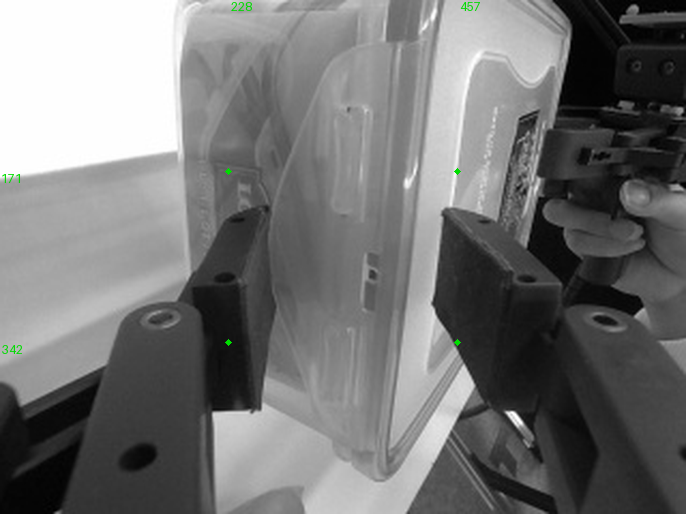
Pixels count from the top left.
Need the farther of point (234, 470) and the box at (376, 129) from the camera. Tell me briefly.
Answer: That would be point (234, 470).
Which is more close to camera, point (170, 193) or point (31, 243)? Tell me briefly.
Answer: That would be point (31, 243).
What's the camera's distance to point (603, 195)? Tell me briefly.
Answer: I'd say 29.1 cm.
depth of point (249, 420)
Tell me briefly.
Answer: That's 37.9 cm.
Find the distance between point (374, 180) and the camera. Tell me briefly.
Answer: Depth: 11.0 cm.
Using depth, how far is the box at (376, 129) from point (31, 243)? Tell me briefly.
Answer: Roughly 31.3 cm in a straight line.
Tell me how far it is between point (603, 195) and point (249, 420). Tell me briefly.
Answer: About 30.6 cm, straight-line.
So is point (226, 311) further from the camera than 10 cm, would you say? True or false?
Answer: false
